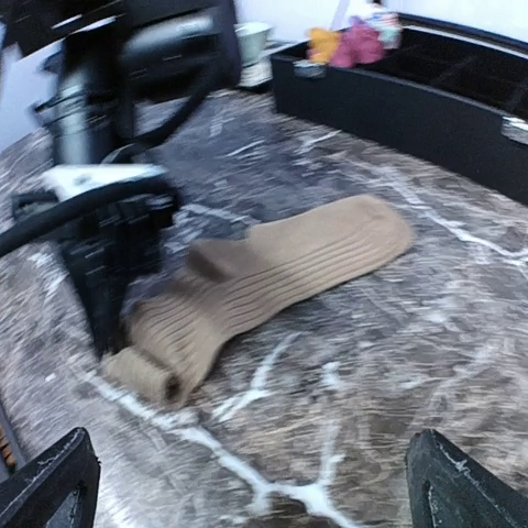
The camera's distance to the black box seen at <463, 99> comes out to 26.5 cm.
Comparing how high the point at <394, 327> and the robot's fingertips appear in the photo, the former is higher.
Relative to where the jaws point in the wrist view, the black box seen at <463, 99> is 9.9 cm up.
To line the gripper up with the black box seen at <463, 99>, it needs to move 17.7 cm right.
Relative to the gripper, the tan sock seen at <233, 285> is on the left.
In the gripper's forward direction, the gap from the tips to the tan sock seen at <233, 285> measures 16.6 cm.
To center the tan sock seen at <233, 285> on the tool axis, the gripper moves 1.5 cm left and 3.8 cm down.
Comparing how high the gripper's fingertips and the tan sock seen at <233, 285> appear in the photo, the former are lower.
